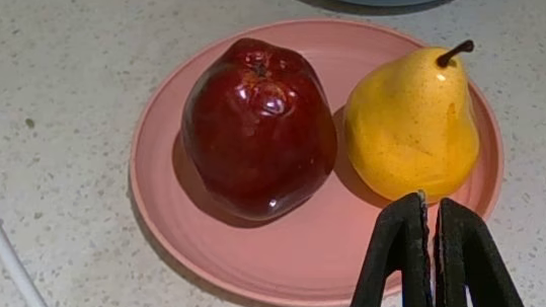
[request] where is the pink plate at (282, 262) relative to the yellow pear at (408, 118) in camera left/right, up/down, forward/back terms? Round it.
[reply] Left by 6 cm, then down by 7 cm, then forward by 2 cm
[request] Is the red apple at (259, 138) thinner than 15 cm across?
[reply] Yep
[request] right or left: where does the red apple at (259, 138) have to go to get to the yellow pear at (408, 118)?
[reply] Right
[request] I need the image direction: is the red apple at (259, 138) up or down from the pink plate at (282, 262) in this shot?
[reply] Up
